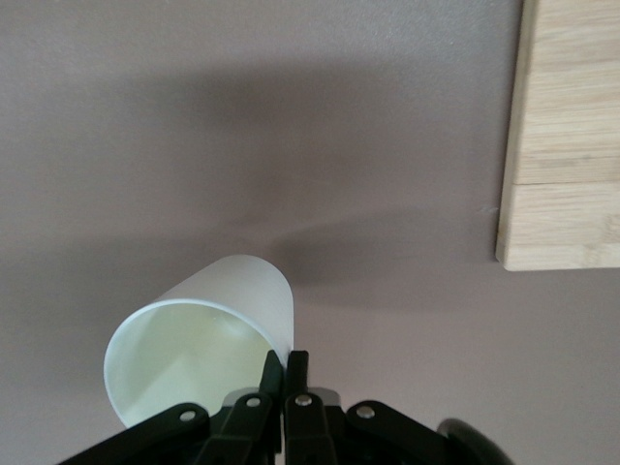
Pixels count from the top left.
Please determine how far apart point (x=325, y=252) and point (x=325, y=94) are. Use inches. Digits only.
3.7
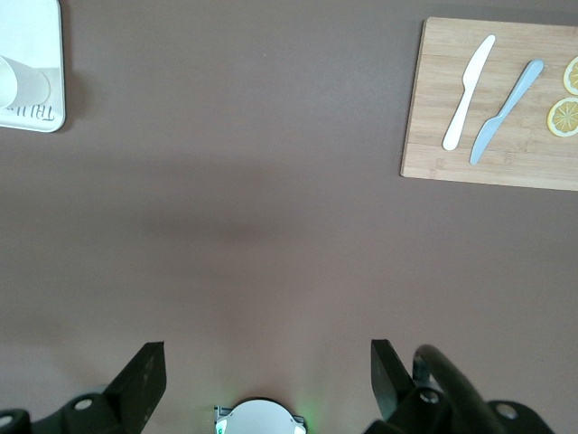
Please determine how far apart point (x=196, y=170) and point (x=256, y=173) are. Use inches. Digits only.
4.0
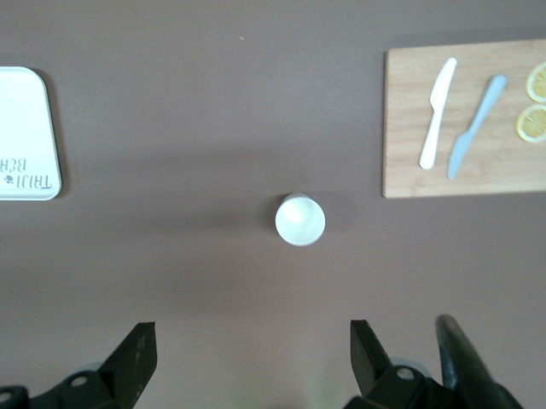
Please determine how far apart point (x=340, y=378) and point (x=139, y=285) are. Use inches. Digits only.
17.5
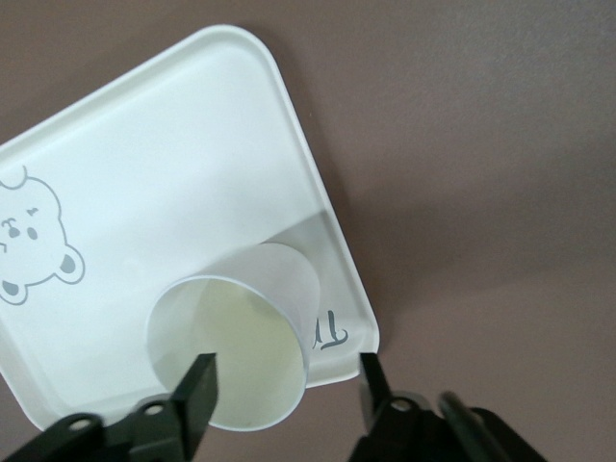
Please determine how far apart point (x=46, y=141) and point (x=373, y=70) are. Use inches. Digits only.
8.4
